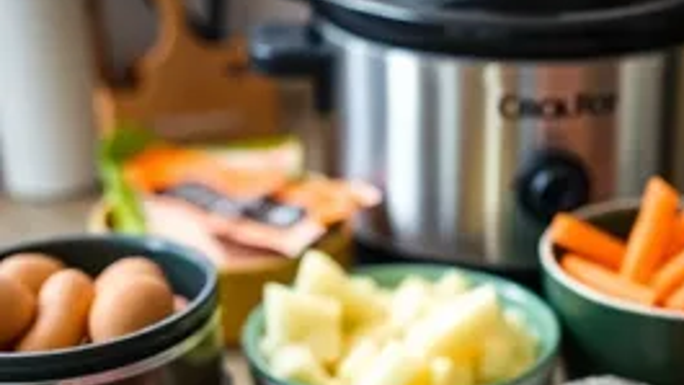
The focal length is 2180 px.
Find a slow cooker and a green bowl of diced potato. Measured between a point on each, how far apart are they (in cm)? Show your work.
Slow cooker: pixel (514, 68), depth ≈ 125.7 cm
Green bowl of diced potato: pixel (398, 365), depth ≈ 113.5 cm
Offset across the image ≈ 18.9 cm
Depth offset = 125.7 - 113.5 = 12.2 cm
Distance = sqrt(offset across the image^2 + depth offset^2) = sqrt(18.9^2 + 12.2^2) = 22.5 cm
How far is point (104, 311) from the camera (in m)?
1.098
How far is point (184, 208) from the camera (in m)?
1.356
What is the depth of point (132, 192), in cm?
139.1
